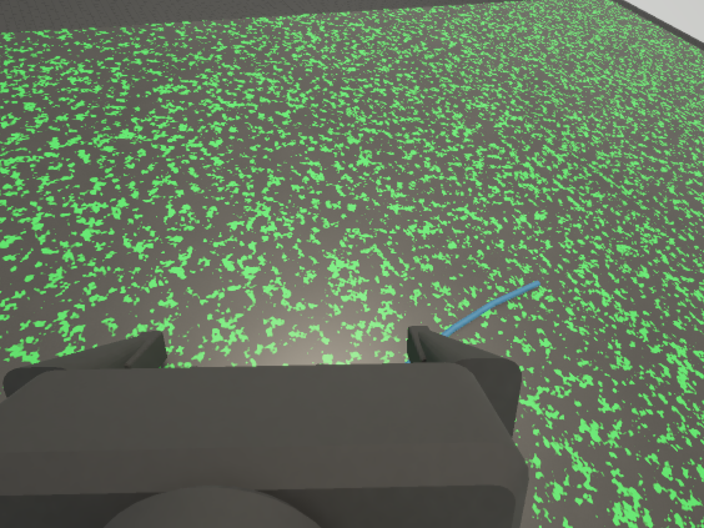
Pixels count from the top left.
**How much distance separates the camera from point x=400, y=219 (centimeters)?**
About 23.3 cm.

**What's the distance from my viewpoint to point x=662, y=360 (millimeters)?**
About 208 mm.

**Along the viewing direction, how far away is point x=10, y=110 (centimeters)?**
About 22.3 cm.

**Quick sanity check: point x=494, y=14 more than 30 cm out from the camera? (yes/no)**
Yes.

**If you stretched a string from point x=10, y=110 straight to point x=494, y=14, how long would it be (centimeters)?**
About 52.9 cm.

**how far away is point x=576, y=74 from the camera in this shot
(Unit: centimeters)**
About 42.0 cm.

